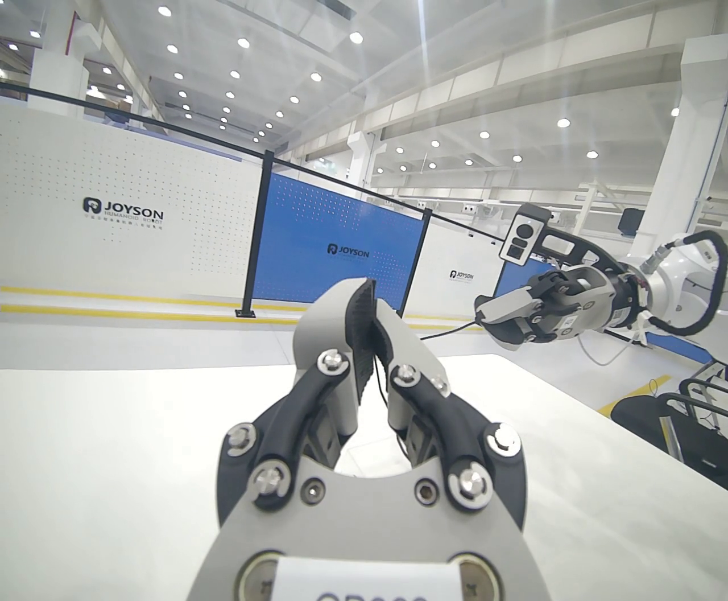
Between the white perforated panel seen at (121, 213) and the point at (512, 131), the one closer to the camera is the white perforated panel seen at (121, 213).
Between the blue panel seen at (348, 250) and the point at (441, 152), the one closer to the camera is the blue panel seen at (348, 250).
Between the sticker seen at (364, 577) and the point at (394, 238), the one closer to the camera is the sticker seen at (364, 577).
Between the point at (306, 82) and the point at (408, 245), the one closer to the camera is the point at (408, 245).
